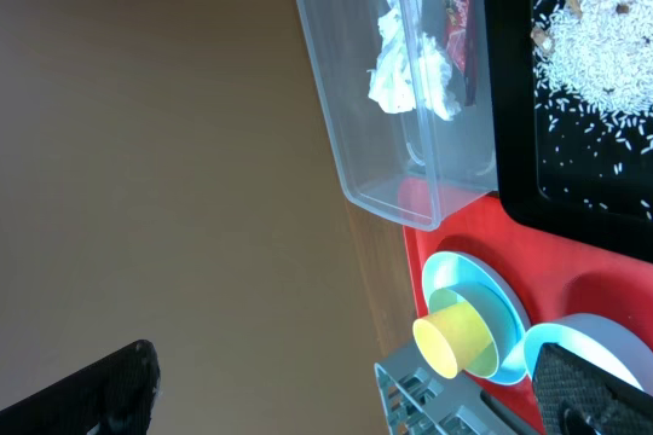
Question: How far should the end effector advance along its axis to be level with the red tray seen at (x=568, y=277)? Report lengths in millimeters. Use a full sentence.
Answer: The red tray seen at (x=568, y=277) lies ahead of the gripper tips, along the gripper axis, by 241 millimeters.

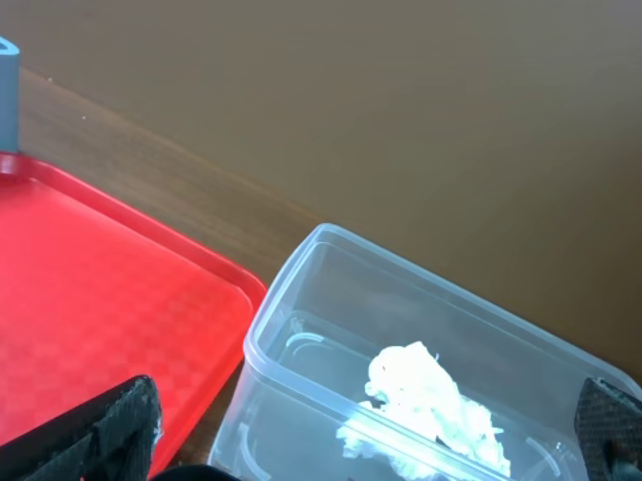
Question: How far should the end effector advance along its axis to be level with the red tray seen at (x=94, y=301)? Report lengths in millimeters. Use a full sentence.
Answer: The red tray seen at (x=94, y=301) lies ahead of the gripper tips, along the gripper axis, by 193 millimeters.

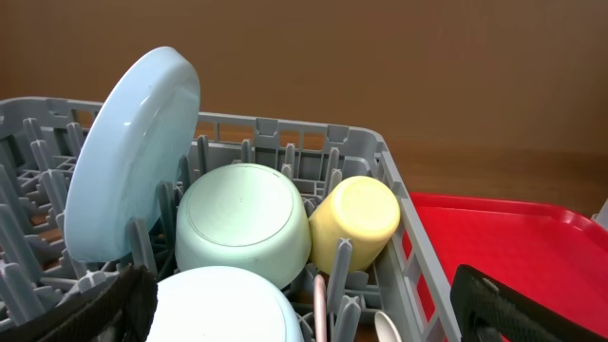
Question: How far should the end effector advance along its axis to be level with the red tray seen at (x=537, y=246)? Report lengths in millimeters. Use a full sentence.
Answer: The red tray seen at (x=537, y=246) lies ahead of the gripper tips, along the gripper axis, by 227 millimeters.

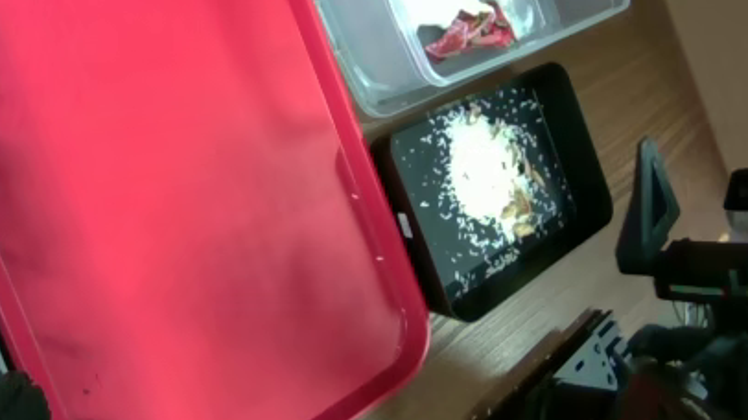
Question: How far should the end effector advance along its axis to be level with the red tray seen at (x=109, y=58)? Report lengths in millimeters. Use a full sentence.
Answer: The red tray seen at (x=109, y=58) lies ahead of the gripper tips, along the gripper axis, by 341 millimeters.

